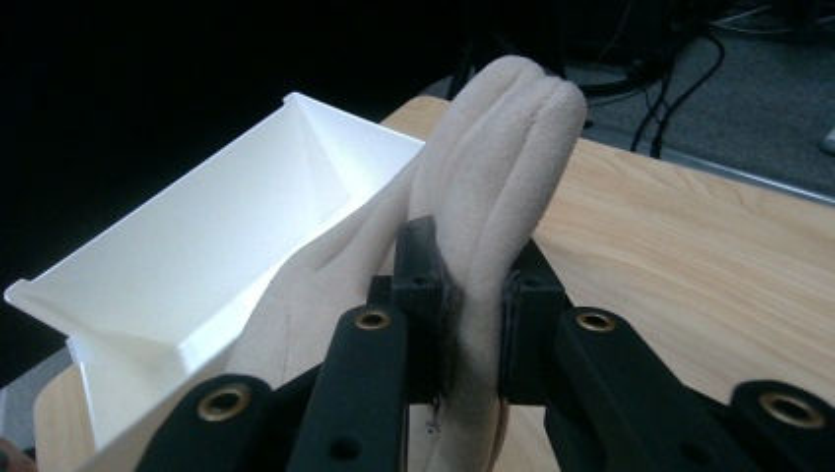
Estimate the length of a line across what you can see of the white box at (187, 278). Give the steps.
True size ≈ 31.1 cm
Opposite edges: (73, 357), (398, 134)
Size in the image = √((398 − 73)² + (357 − 134)²) = 394 px
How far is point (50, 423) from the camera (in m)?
0.419
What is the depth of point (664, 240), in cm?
34.8
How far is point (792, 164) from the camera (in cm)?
110.1
